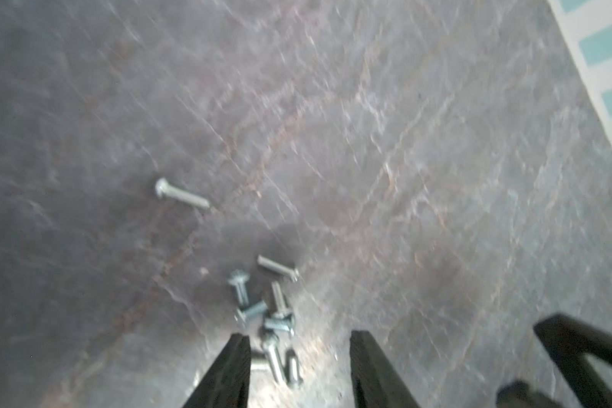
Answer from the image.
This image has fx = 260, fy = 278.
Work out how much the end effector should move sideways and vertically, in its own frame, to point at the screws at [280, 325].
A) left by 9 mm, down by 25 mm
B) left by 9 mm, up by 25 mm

A

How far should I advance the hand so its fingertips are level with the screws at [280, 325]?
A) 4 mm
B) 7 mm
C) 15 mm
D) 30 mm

D

